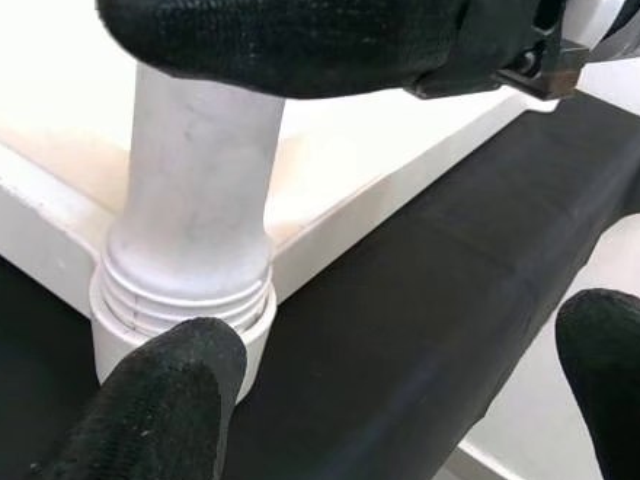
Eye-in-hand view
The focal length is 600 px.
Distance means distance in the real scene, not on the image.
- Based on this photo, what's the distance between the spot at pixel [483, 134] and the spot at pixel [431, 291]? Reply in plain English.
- 18.6 cm or so.
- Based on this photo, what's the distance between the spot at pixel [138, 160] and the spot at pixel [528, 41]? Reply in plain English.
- 9.7 cm or so.
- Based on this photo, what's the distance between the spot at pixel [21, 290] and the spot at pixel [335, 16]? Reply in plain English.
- 22.1 cm or so.
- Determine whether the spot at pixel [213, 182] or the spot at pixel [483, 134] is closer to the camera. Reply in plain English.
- It looks like the spot at pixel [213, 182] is nearer.
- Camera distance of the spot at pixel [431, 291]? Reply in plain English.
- That's 32.9 cm.
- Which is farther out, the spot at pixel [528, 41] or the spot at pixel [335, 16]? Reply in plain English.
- Probably the spot at pixel [528, 41].
